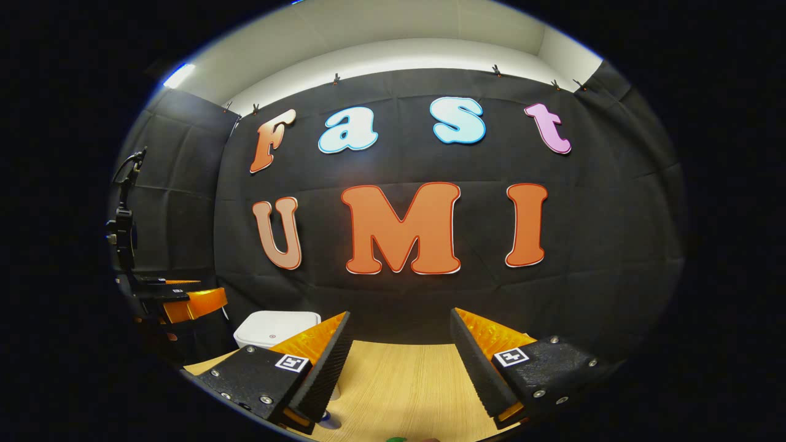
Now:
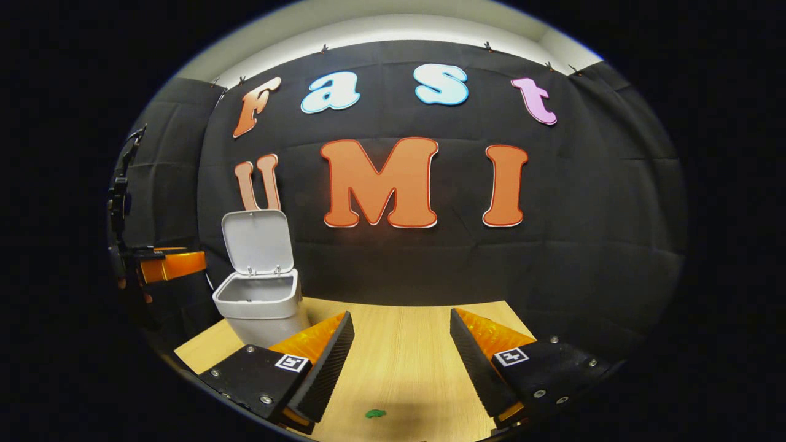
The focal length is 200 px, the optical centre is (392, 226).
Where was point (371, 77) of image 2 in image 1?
[388, 113]
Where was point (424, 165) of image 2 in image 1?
[446, 211]
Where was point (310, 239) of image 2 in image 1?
[332, 284]
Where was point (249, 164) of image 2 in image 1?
[268, 205]
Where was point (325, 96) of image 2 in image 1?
[343, 134]
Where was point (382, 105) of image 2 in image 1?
[400, 145]
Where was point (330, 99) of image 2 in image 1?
[347, 139]
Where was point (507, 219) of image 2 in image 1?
[529, 258]
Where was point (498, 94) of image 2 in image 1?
[513, 126]
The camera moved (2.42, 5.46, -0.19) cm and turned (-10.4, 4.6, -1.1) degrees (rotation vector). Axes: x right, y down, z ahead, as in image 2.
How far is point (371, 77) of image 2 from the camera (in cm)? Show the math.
Same point in image 1: (388, 113)
Lens distortion: too large to triangulate
Estimated depth: about 54.1 cm
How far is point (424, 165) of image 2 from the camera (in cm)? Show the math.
Same point in image 1: (446, 211)
Lens distortion: too large to triangulate
Estimated depth: about 61.3 cm
